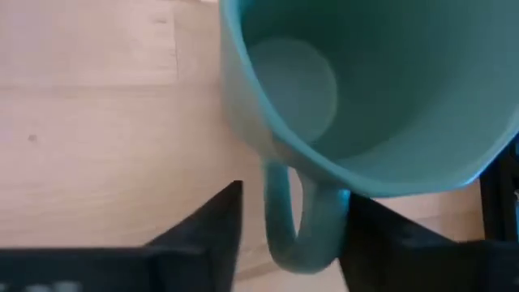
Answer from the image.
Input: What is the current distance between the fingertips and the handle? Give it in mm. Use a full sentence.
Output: The separation between the fingertips and the handle measures 32 mm.
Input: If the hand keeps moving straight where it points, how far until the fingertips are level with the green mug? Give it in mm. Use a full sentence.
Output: Measured along the approach axis, the fingertips are short of the green mug by 50 mm.
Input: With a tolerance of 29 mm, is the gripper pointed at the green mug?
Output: No.
